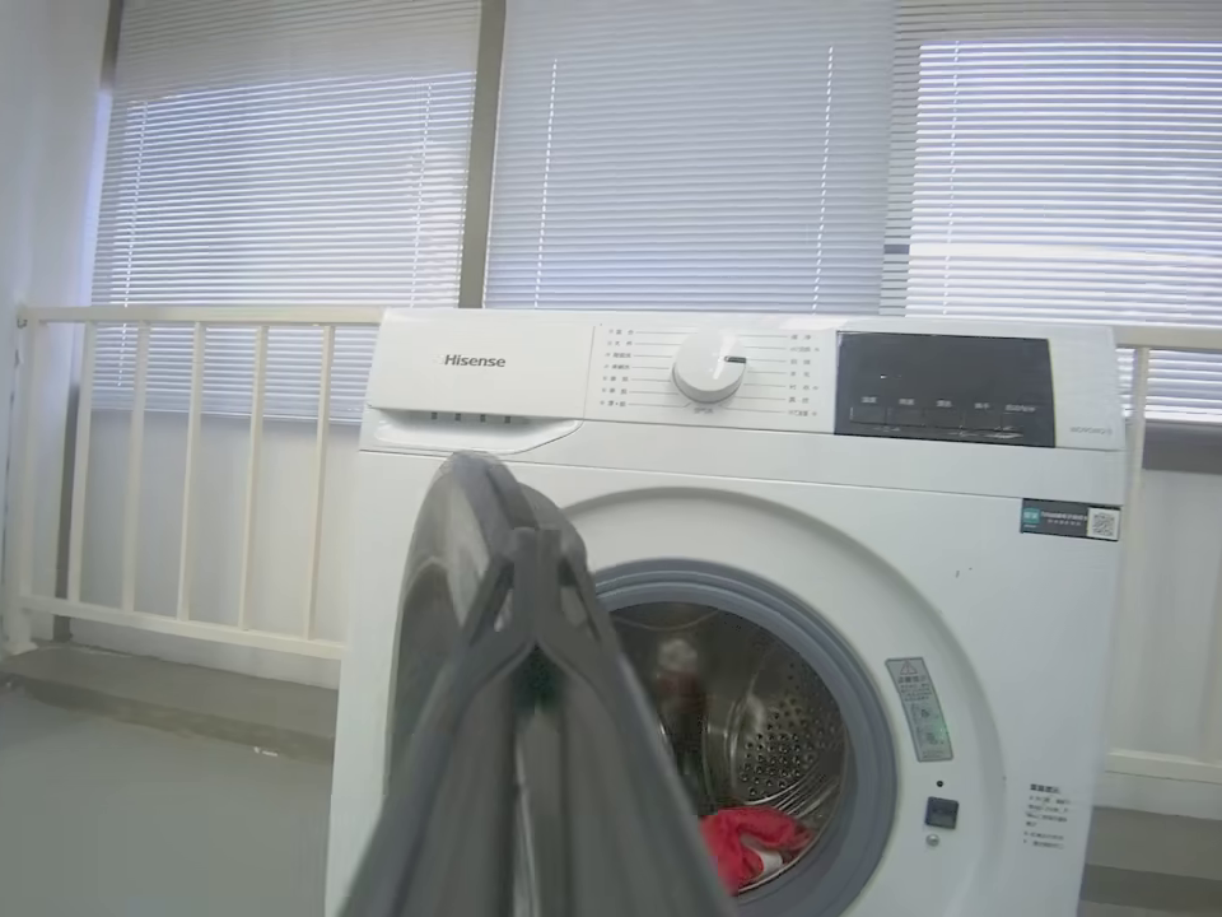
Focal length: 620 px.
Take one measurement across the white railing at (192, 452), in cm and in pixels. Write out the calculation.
Actual size ≈ 72.0 cm
Edges: (189, 637), (196, 308)
Size in the image = √((196 - 189)² + (637 - 308)²) = 329 px
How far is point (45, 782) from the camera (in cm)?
115.6
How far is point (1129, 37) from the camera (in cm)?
102.5
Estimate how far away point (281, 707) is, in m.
1.307
